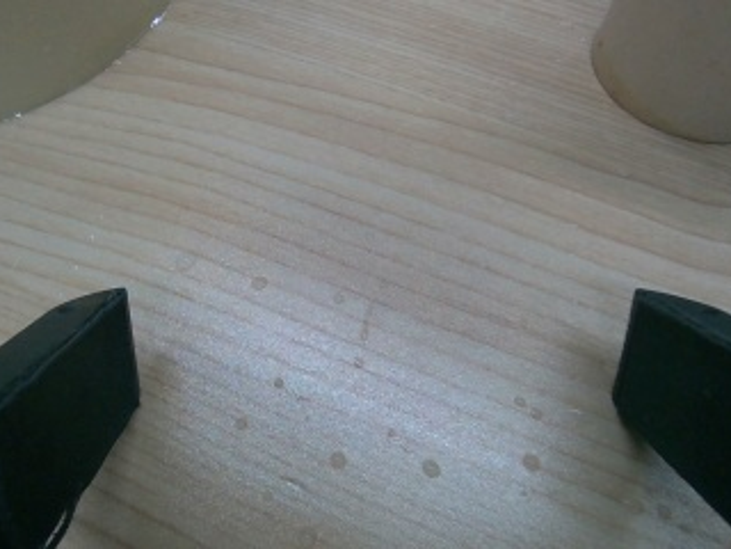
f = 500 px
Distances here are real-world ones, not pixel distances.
**I'd like to know the distance between pixel <60, 65> and pixel <549, 355>.**
13.7 centimetres

**Straight-line distance, pixel <704, 207> to pixel <213, 145>?**
11.9 centimetres

**I want to know how far pixel <704, 207> is from the camera.**
12.2 centimetres

**Give me the depth of pixel <204, 433>.**
9.2 centimetres

**How far does pixel <213, 145> lie from the point of view of this shot?**
12.3 centimetres

**Pixel <407, 399> is how far from the camera?**
9.7 centimetres

**Distance of pixel <60, 65> from the lens?**
12.2 centimetres

**What distance is pixel <311, 488> from the camera at?**
8.9 centimetres

